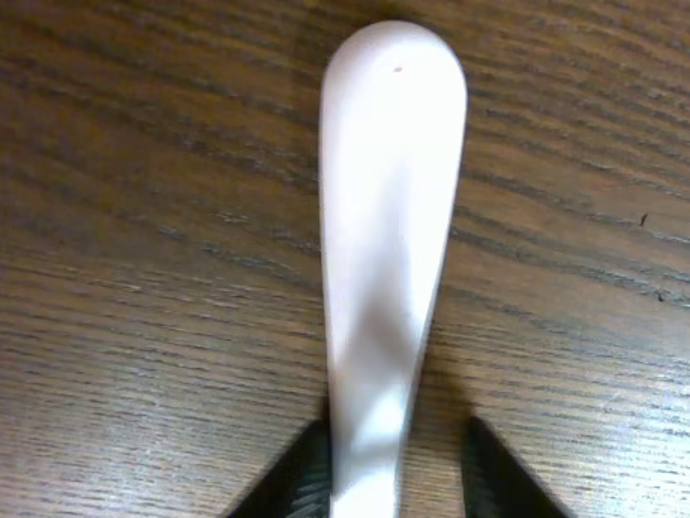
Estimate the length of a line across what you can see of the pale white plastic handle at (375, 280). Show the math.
Physical size ≈ 2.0 cm
Edge pixels: (324, 280), (438, 280)
Size in the image = 438 − 324 = 114 px
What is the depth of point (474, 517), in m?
0.081
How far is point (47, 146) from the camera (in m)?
0.083
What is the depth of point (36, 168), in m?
0.084
